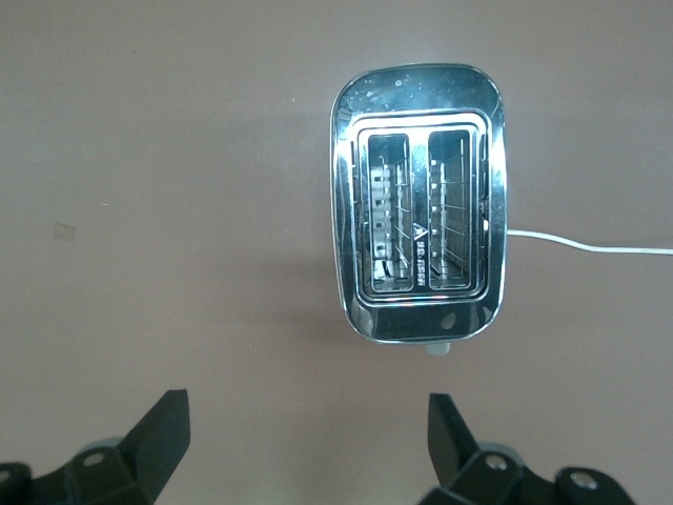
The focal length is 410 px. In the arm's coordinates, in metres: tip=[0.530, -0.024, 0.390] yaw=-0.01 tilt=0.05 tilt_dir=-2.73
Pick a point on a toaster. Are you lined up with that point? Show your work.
Toaster: at (419, 246)
Spot straight below the gripper: (336, 286)
Error right in the picture ≈ 0.075 m
Error up in the picture ≈ 0.038 m
Picture right, in the arm's axes = (cos(yaw), sin(yaw)) = (cos(-0.01), sin(-0.01)) = (1.000, -0.010)
Picture up, in the arm's axes = (-sin(yaw), cos(yaw)) = (0.010, 1.000)
Move = error right × picture right + error up × picture up = 0.075 × (1.000, -0.010) + 0.038 × (0.010, 1.000) = (0.075, 0.037) m
Target = tip + move = (0.530, -0.024) + (0.075, 0.037) = (0.605, 0.013) m
Length of the move = √(0.075² + 0.037²) = 0.084 m
Lined up (within 0.02 m)? 0.084 ≥ 0.02, so no
